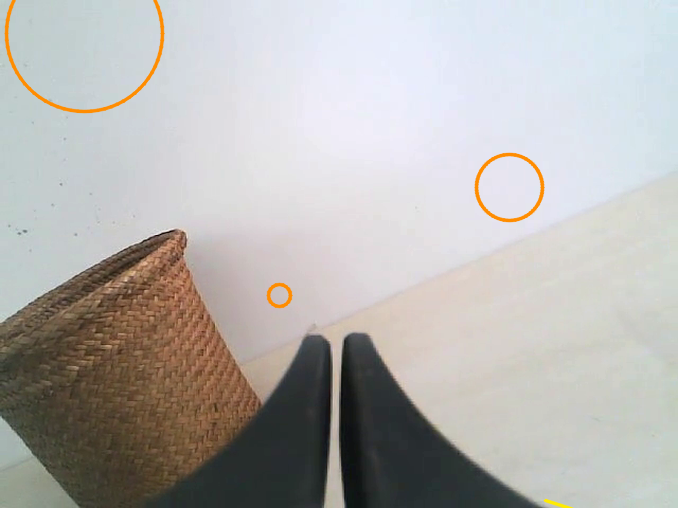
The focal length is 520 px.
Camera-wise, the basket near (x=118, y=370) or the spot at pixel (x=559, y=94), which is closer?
the basket near (x=118, y=370)
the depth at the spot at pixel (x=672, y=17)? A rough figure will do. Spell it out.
fifty-six centimetres
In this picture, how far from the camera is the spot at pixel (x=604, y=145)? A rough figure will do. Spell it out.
sixty-two centimetres
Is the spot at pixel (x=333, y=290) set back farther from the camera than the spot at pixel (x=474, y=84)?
yep
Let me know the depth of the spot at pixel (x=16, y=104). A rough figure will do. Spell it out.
sixty-seven centimetres
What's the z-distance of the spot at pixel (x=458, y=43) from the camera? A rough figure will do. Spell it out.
fifty-nine centimetres
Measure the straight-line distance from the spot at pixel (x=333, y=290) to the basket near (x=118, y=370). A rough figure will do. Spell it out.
thirty-two centimetres
